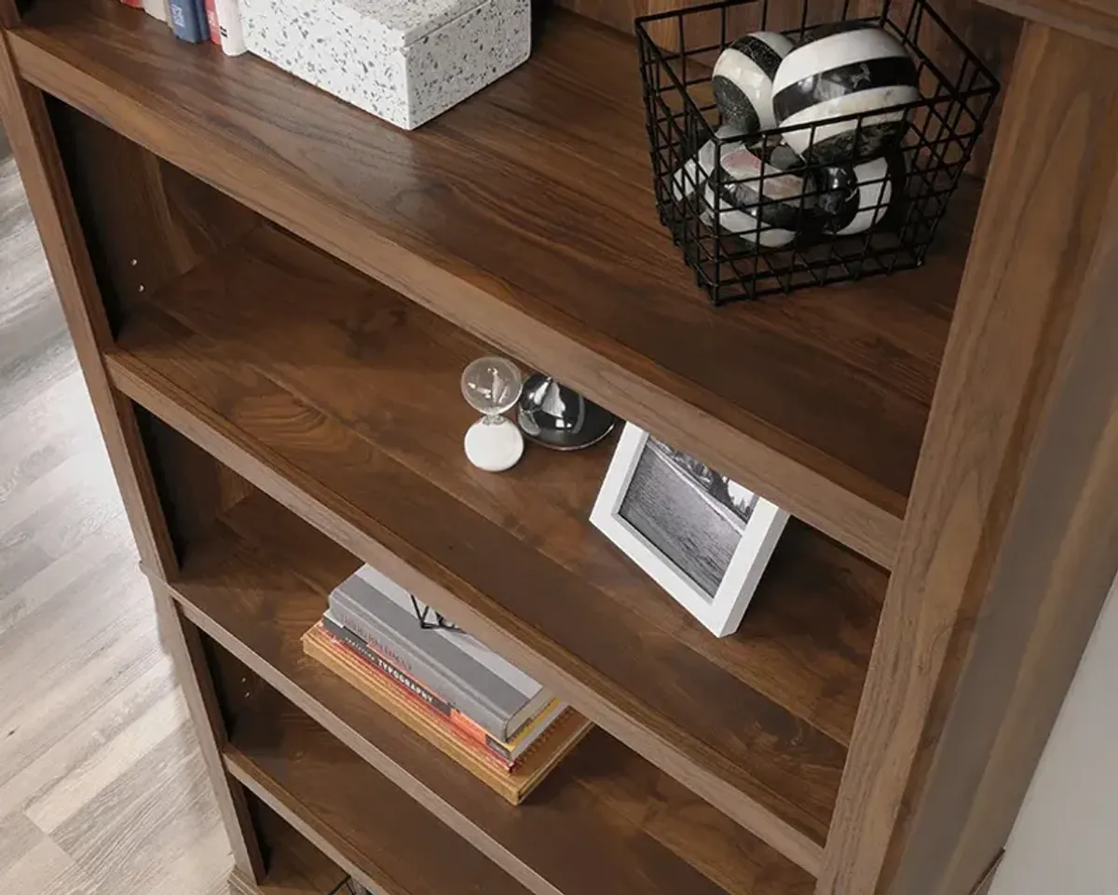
<question>More than 0.07 meters wide: is that true of the black and white striped ball near (844, 90)?</question>
<answer>yes</answer>
<question>which is deeper the black and white striped ball near (844, 90) or the red book near (417, 700)</question>
<answer>The red book, it's more distant.</answer>
<question>Give me the depth of the glass hourglass near (493, 402). Measure in m.</question>
<answer>Around 1.92 meters.</answer>
<question>What is the true length of the red book near (417, 700), not its size in pixels (m)?</question>
<answer>It's 0.23 meters long.</answer>
<question>I want the one farther from the camera, the gray book near (437, 655) or the framed black and white photo near (687, 527).</question>
<answer>That would be the gray book.</answer>
